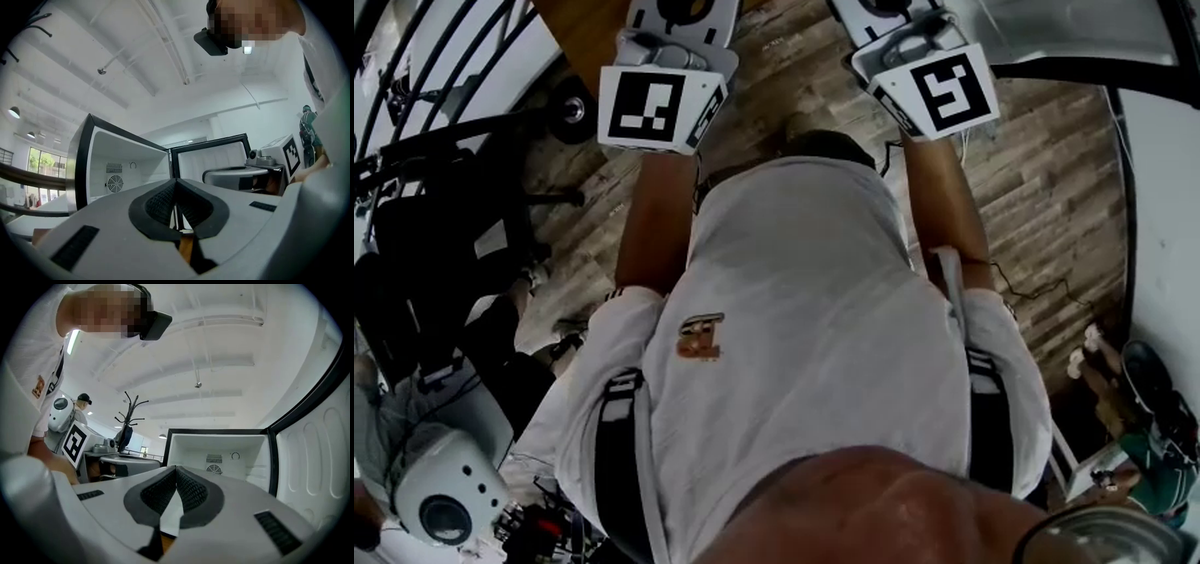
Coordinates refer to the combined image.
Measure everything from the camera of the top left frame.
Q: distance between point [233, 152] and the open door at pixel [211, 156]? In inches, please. 5.6 in
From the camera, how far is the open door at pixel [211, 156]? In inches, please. 19.3 in
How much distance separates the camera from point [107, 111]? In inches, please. 125.9 in
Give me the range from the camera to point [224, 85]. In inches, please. 87.6 in
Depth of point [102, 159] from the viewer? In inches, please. 12.8 in
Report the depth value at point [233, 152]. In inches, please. 17.7 in
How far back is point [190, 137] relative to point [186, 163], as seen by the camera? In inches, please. 113.2 in
